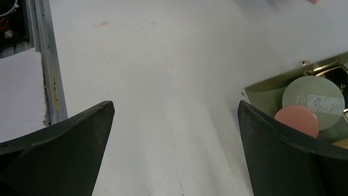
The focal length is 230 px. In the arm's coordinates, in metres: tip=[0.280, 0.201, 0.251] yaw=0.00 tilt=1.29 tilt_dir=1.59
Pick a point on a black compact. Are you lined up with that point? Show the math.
Black compact: at (345, 86)
Going straight down, the gripper lands at: (192, 148)
Error right in the picture ≈ 0.222 m
Error up in the picture ≈ 0.078 m
Picture right, in the arm's axes = (cos(yaw), sin(yaw)) = (cos(0.00), sin(0.00)) = (1.000, 0.000)
Picture up, in the arm's axes = (-sin(yaw), cos(yaw)) = (0.000, 1.000)
Move = error right × picture right + error up × picture up = 0.222 × (1.000, 0.000) + 0.078 × (0.000, 1.000) = (0.222, 0.078) m
New position = tip + move = (0.280, 0.201) + (0.222, 0.078) = (0.502, 0.279) m
Distance to move = √(0.222² + 0.078²) = 0.235 m
Lined up (within 0.02 m)? 0.235 ≥ 0.02, so no
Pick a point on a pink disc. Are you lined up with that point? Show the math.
Pink disc: at (296, 119)
Going straight down, the gripper lands at: (192, 148)
Error right in the picture ≈ 0.142 m
Error up in the picture ≈ 0.029 m
Picture right, in the arm's axes = (cos(yaw), sin(yaw)) = (cos(0.00), sin(0.00)) = (1.000, 0.000)
Picture up, in the arm's axes = (-sin(yaw), cos(yaw)) = (0.000, 1.000)
Move = error right × picture right + error up × picture up = 0.142 × (1.000, 0.000) + 0.029 × (0.000, 1.000) = (0.142, 0.029) m
New position = tip + move = (0.280, 0.201) + (0.142, 0.029) = (0.422, 0.230) m
Distance to move = √(0.142² + 0.029²) = 0.145 m
Lined up (within 0.02 m)? 0.145 ≥ 0.02, so no
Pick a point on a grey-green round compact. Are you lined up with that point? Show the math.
Grey-green round compact: at (311, 102)
Going straight down, the gripper lands at: (192, 148)
Error right in the picture ≈ 0.166 m
Error up in the picture ≈ 0.052 m
Picture right, in the arm's axes = (cos(yaw), sin(yaw)) = (cos(0.00), sin(0.00)) = (1.000, 0.000)
Picture up, in the arm's axes = (-sin(yaw), cos(yaw)) = (0.000, 1.000)
Move = error right × picture right + error up × picture up = 0.166 × (1.000, 0.000) + 0.052 × (0.000, 1.000) = (0.166, 0.052) m
New position = tip + move = (0.280, 0.201) + (0.166, 0.052) = (0.446, 0.253) m
Distance to move = √(0.166² + 0.052²) = 0.174 m
Lined up (within 0.02 m)? 0.174 ≥ 0.02, so no
